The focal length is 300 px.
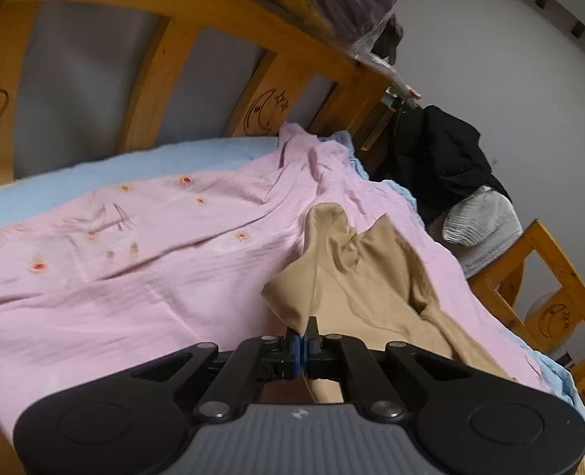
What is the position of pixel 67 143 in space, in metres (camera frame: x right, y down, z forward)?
(-0.255, -0.110, 0.250)

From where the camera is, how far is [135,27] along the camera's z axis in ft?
0.713

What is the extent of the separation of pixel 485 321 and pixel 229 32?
26.55 inches

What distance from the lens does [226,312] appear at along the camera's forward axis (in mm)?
222

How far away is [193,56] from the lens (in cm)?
29.6

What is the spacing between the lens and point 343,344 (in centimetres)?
9.9

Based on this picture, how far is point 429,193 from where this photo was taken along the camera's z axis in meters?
0.868

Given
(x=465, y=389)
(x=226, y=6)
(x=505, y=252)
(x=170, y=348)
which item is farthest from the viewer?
(x=505, y=252)

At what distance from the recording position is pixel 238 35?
310mm

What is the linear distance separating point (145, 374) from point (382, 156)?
1.065 meters

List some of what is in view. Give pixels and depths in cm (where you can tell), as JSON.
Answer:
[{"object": "black garment", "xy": [441, 156], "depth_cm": 79.7}, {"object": "pink blanket", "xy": [139, 263], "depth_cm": 20.4}, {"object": "tan garment", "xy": [361, 279]}, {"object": "grey cloth", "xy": [479, 219], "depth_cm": 90.4}]

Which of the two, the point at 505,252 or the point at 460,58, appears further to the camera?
the point at 460,58

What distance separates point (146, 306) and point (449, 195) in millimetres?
908

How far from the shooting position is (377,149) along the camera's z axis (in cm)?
104.1

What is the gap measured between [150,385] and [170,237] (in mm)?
195

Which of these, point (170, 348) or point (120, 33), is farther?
point (120, 33)

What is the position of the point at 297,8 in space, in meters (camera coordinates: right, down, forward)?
(0.003, -0.322, 0.321)

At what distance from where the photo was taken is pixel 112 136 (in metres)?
0.299
